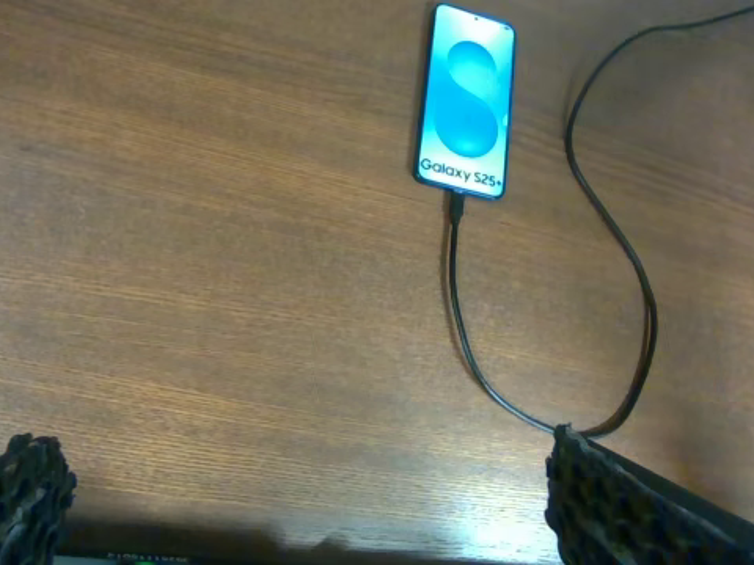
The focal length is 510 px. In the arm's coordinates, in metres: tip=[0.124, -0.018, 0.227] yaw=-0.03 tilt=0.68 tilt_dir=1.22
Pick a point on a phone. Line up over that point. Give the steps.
Phone: pixel (462, 151)
Where the gripper would land: (214, 403)
Offset right in the image ≈ 0.179 m
Offset up in the image ≈ 0.191 m
Image right, in the arm's axes = (cos(yaw), sin(yaw)) = (cos(-0.03), sin(-0.03)) = (1.000, -0.030)
Image up, in the arm's axes = (-sin(yaw), cos(yaw)) = (0.030, 1.000)
Move = offset right × image right + offset up × image up = 0.179 × (1.000, -0.030) + 0.191 × (0.030, 1.000) = (0.185, 0.186) m
New position = tip + move = (0.124, -0.018) + (0.185, 0.186) = (0.309, 0.168) m
Length of the move = √(0.185² + 0.186²) = 0.262 m
Lined up already (within 0.02 m)? 0.262 ≥ 0.02, so no
